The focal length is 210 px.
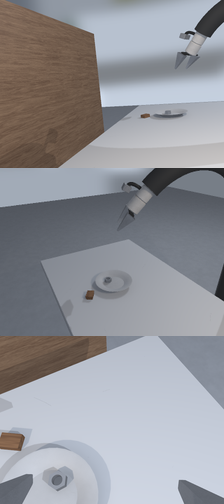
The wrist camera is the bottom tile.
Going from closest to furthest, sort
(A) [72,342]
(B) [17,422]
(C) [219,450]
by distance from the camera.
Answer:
(C) [219,450]
(B) [17,422]
(A) [72,342]

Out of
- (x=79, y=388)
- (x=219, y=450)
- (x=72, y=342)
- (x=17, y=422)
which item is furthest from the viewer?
(x=72, y=342)

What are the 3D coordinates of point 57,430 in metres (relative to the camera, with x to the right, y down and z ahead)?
(-0.099, 0.020, 0.385)

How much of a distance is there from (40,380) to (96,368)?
11.7cm

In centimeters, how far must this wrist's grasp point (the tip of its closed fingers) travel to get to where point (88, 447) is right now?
23.8

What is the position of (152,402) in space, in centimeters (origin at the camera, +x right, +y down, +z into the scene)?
(7.8, -3.4, 41.2)

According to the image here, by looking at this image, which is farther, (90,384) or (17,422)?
(90,384)

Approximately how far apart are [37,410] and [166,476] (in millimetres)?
261

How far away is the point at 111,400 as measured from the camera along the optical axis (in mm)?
414

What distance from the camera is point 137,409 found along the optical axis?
40.5 cm

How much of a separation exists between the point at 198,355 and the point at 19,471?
4.258ft

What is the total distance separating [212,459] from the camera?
14.18 inches

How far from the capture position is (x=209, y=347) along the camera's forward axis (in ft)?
4.475

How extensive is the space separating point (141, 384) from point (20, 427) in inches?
9.72

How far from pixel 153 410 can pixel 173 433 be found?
57mm

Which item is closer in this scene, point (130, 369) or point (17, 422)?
point (17, 422)

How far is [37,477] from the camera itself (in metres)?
0.343

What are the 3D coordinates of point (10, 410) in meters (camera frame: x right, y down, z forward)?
(-0.192, -0.017, 0.405)

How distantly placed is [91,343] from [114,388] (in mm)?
458

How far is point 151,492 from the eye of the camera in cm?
33.6

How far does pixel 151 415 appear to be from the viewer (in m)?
0.399

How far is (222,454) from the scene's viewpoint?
1.194 ft

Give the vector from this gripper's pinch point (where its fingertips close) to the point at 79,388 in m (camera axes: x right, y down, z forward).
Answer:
(-0.061, -0.101, 0.292)

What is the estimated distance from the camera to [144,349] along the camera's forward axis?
47.5 cm

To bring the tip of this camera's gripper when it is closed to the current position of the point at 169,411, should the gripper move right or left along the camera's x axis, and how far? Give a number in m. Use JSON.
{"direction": "right", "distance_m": 0.111}

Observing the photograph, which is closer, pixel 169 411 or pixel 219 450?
pixel 219 450
